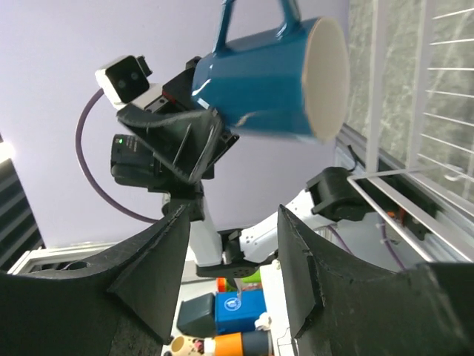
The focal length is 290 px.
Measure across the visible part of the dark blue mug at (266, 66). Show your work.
True span: about 11.1 cm
Endpoints: (200, 60), (348, 74)
Span in the image = sqrt((348 - 200)^2 + (74 - 60)^2) = 149 px
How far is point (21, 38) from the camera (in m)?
0.626
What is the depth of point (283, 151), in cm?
78.1
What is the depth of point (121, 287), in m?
0.068
